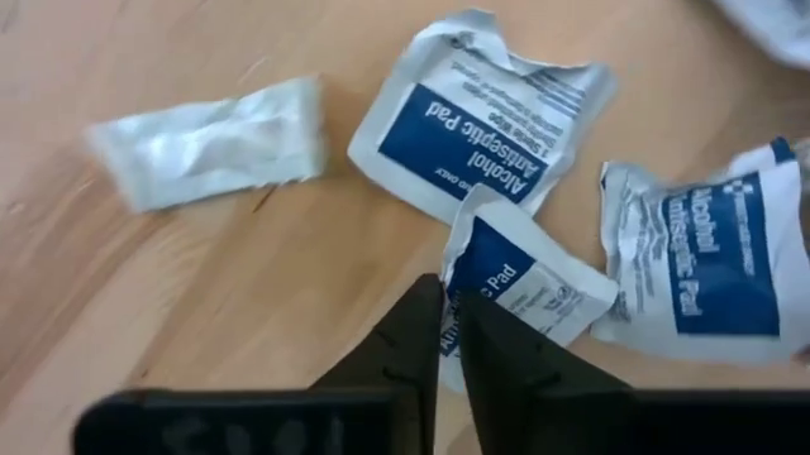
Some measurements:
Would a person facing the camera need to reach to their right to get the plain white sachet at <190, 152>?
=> Yes
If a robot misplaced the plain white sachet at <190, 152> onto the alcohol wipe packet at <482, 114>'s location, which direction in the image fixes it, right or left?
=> Left
